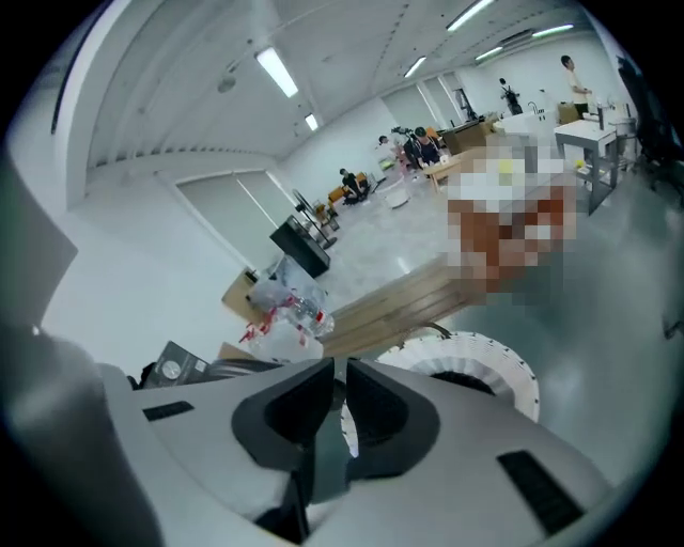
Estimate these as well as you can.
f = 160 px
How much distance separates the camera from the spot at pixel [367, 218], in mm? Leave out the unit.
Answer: 3306
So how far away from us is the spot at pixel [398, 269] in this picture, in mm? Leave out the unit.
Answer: 1661
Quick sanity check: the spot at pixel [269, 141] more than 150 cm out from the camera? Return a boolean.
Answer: True
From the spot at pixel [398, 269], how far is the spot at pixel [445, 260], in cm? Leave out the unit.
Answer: 51.3
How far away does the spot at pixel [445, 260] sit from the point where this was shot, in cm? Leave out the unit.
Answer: 123.8
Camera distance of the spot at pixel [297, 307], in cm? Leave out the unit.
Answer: 132.2
